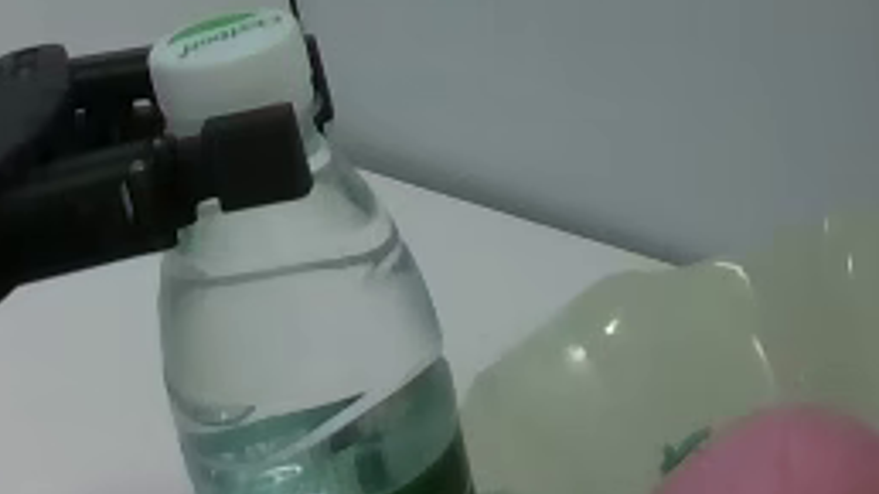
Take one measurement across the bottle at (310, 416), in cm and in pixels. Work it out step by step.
Physical span ≈ 5.8 cm
Edge pixels: (182, 449), (450, 382)
Span in the image = sqrt((450 - 182)^2 + (449 - 382)^2) = 276 px
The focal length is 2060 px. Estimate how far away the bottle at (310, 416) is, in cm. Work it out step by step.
Depth = focal length * physical span / span in the image = 2060 * 5.8 / 276 = 43.3 cm
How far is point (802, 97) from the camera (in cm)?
64.9
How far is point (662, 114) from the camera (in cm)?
72.0
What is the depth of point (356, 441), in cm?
41.6
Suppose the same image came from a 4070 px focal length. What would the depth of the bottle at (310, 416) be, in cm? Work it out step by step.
Depth = focal length * physical span / span in the image = 4070 * 5.8 / 276 = 85.5 cm
